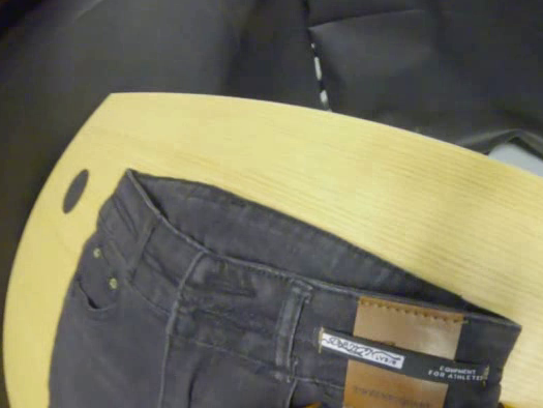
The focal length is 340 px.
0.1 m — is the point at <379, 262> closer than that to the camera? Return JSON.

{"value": false}

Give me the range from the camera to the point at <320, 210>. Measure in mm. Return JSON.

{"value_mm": 196}

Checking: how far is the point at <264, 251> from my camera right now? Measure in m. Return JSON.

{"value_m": 0.190}

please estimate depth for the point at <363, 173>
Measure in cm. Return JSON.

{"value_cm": 19.8}

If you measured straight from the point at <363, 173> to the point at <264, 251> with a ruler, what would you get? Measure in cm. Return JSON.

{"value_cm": 7.9}

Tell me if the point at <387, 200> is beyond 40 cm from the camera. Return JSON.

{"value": false}

